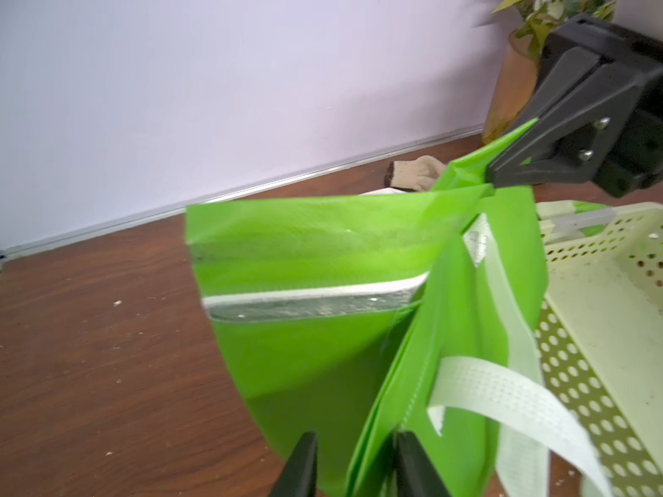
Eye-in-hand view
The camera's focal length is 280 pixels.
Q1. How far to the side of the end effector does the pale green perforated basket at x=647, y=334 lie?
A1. From here, 34.3 cm right.

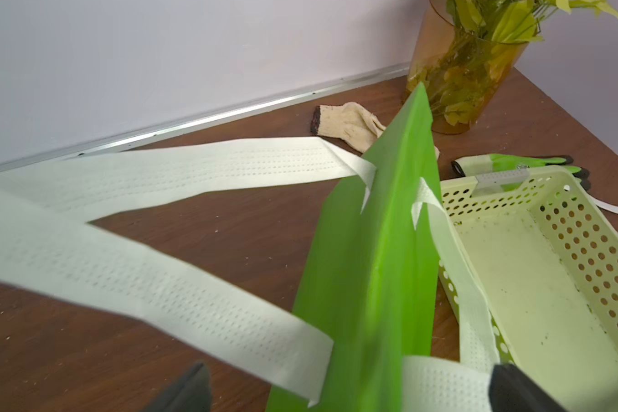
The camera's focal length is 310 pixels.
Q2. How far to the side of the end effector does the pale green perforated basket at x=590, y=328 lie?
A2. From here, 30.8 cm right.

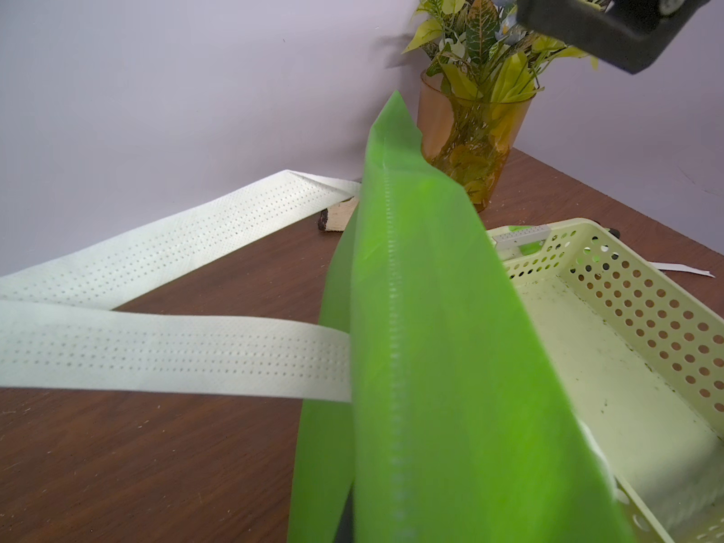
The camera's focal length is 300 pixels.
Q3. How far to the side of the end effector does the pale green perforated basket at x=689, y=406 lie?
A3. From here, 33.4 cm right.

